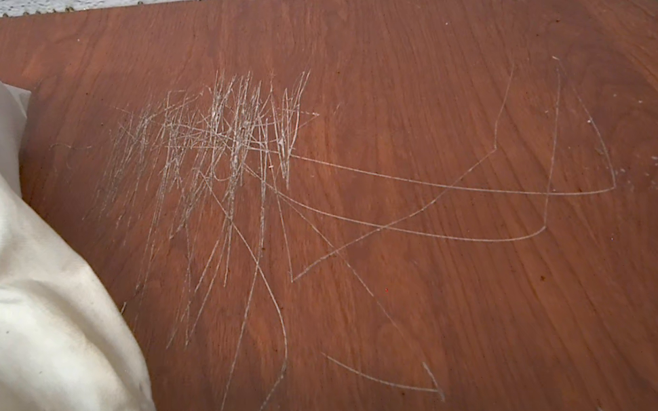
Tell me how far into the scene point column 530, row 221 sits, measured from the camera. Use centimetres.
24.1cm.
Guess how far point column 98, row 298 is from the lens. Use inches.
5.7in.
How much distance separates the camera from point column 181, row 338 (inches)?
7.3in.
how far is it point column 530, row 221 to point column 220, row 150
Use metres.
0.160m.
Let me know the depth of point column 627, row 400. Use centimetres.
18.9cm.
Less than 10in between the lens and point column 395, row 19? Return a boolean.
False
